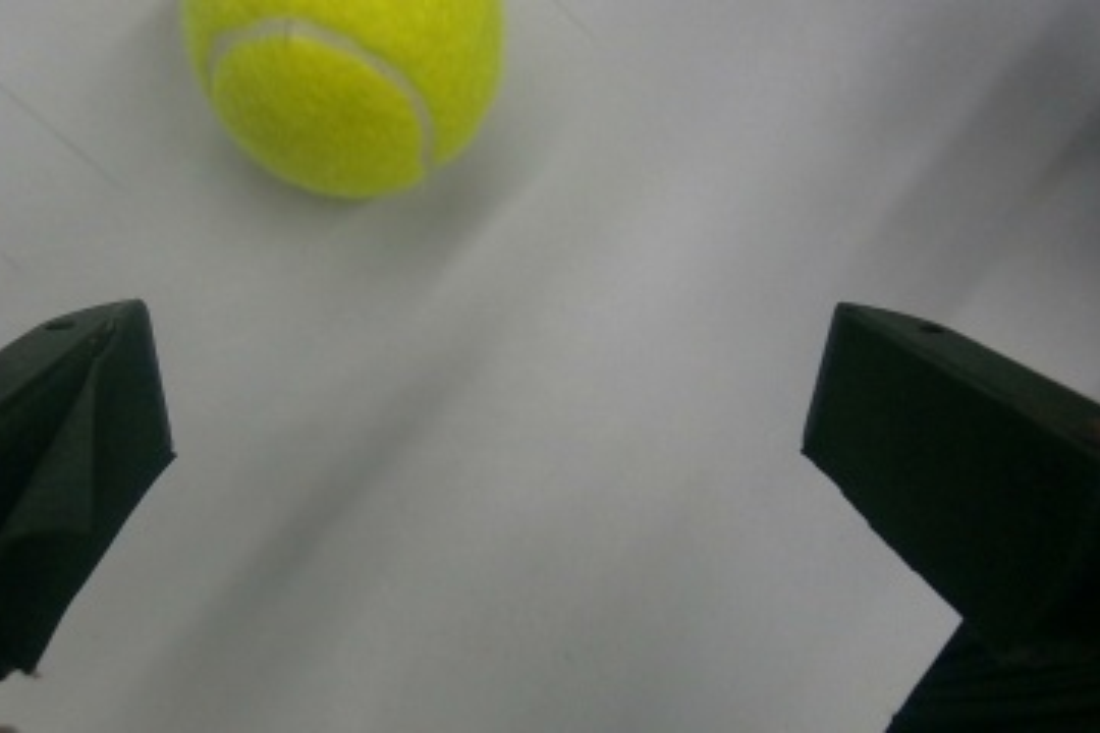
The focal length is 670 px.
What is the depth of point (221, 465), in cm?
17.2
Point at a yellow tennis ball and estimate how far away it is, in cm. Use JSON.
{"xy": [352, 83], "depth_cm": 12.2}
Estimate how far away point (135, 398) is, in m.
0.08
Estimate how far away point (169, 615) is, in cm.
17.0
